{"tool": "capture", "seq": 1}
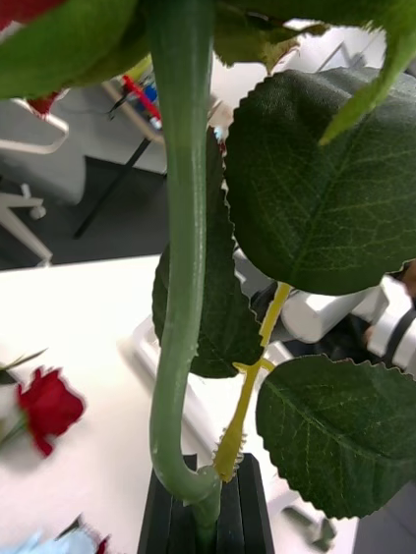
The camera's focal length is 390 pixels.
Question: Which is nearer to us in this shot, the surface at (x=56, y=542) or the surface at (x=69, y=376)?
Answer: The surface at (x=56, y=542).

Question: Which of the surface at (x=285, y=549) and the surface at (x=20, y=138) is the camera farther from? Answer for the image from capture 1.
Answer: The surface at (x=20, y=138).

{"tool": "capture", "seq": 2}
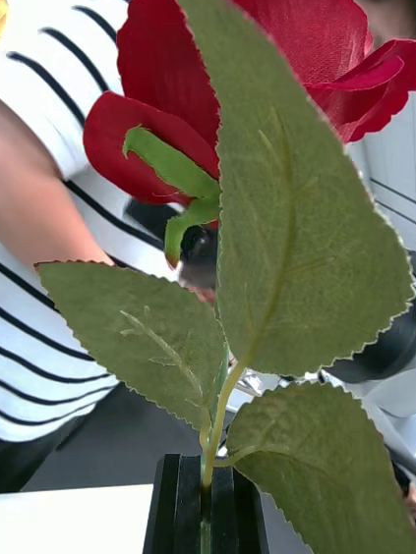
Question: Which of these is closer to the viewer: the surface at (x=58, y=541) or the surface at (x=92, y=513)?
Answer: The surface at (x=58, y=541).

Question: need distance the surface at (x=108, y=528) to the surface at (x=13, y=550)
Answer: 189 mm.

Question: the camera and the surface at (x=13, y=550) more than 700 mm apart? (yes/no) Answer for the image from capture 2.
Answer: No.

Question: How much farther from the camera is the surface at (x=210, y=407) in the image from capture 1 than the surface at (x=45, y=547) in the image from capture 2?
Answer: 183 mm.

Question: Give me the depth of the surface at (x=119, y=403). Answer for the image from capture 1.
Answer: 586 mm.

